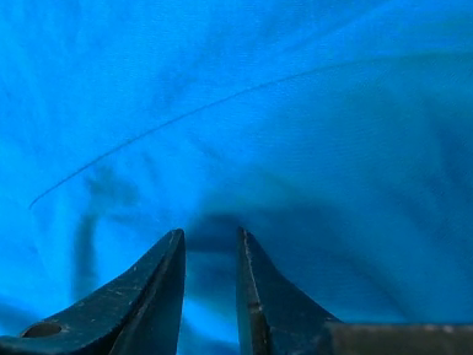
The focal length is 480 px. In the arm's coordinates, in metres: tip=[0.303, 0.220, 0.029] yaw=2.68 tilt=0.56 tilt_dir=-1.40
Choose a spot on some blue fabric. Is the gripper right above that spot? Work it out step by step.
Blue fabric: at (361, 78)
Where the gripper would land: (215, 234)
Gap right in the picture: about 0.040 m
Gap up in the picture: about 0.052 m
Picture right, in the arm's axes = (cos(yaw), sin(yaw)) = (cos(2.68), sin(2.68)) = (-0.895, 0.445)
Picture up, in the arm's axes = (-sin(yaw), cos(yaw)) = (-0.445, -0.895)
Move = gap right * picture right + gap up * picture up = 0.040 * (-0.895, 0.445) + 0.052 * (-0.445, -0.895) = (-0.059, -0.029) m
Target = tip + move = (0.303, 0.220) + (-0.059, -0.029) = (0.244, 0.191) m
Distance to move = sqrt((-0.059)^2 + (-0.029)^2) = 0.066 m
Lined up (within 0.02 m)? 0.066 >= 0.02, so no
